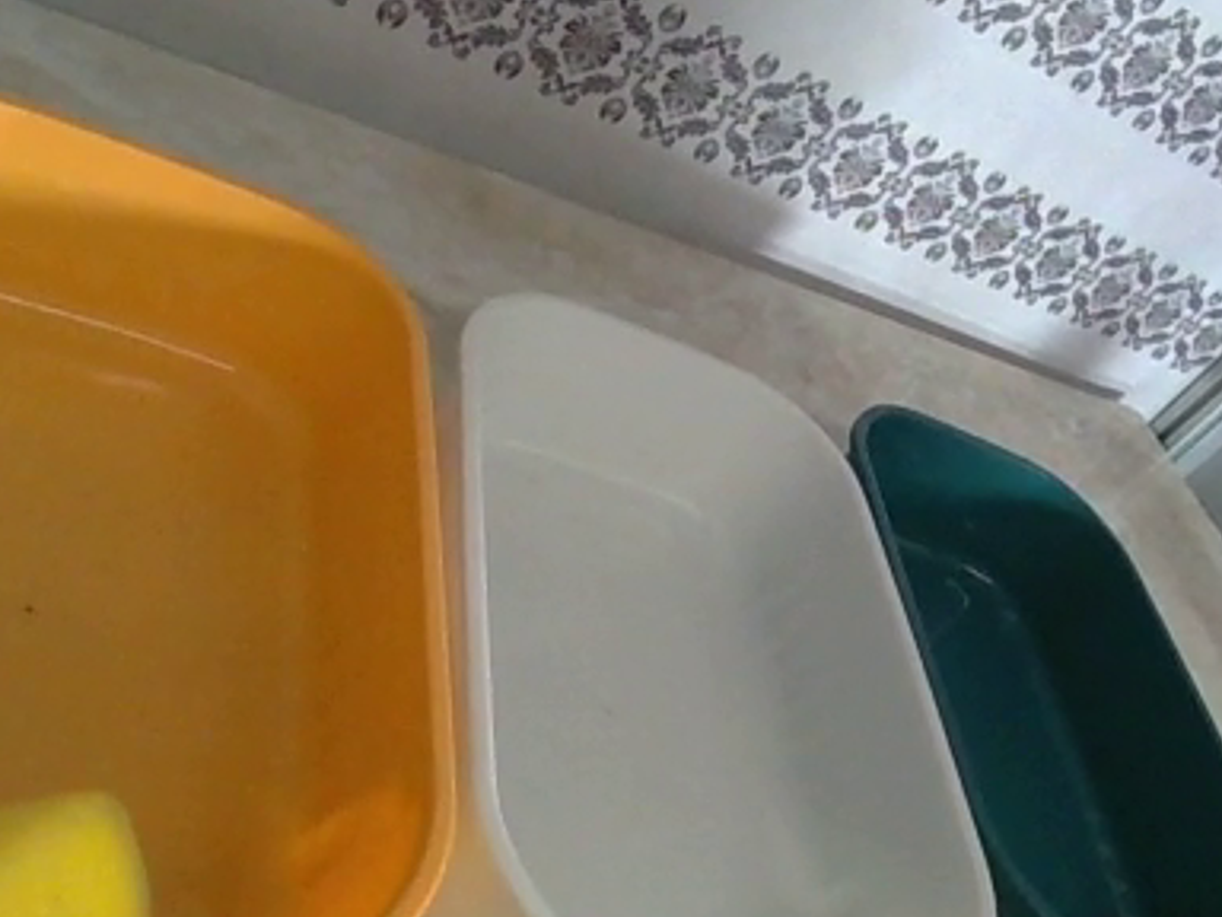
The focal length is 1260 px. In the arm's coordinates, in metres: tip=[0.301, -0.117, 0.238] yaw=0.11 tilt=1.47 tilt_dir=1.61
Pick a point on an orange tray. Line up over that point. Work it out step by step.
Orange tray: at (97, 517)
Where the gripper would land: below the picture
Offset right in the picture ≈ -0.072 m
Offset up in the picture ≈ 0.208 m
Picture right, in the arm's axes = (cos(yaw), sin(yaw)) = (cos(0.11), sin(0.11)) = (0.994, 0.110)
Picture up, in the arm's axes = (-sin(yaw), cos(yaw)) = (-0.110, 0.994)
Move = offset right · picture right + offset up · picture up = -0.072 · (0.994, 0.110) + 0.208 · (-0.110, 0.994) = (-0.094, 0.199) m
New position = tip + move = (0.301, -0.117) + (-0.094, 0.199) = (0.207, 0.082) m
Length of the move = √((-0.094)² + 0.199²) = 0.220 m
Lined up before the move (within 0.02 m)? 0.220 ≥ 0.02, so no
